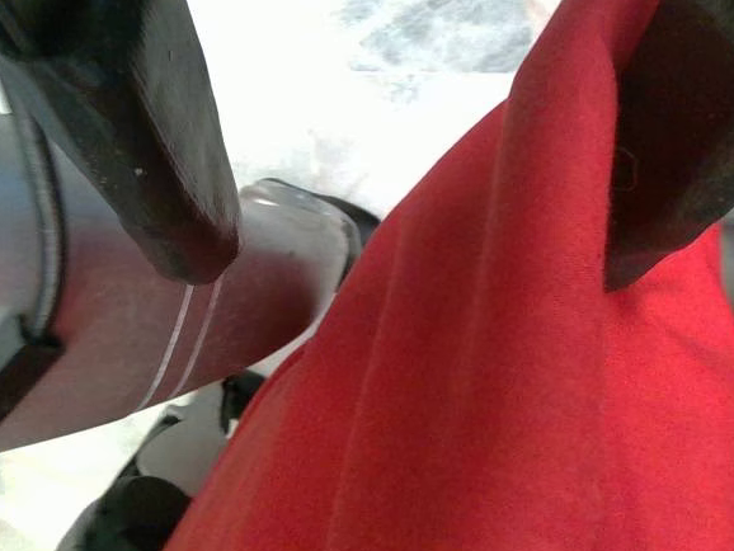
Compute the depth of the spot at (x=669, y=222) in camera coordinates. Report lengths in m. Roughly 0.068 meters from the viewpoint.
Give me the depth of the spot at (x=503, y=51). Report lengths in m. Roughly 0.621 meters.
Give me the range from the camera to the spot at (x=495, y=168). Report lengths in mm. Estimated at 68 millimeters.
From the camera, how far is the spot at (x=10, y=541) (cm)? 71.5 centimeters from the camera.
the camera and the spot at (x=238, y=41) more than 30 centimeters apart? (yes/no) yes
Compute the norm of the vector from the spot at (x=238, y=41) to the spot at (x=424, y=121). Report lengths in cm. I'd say 26.0 centimeters.
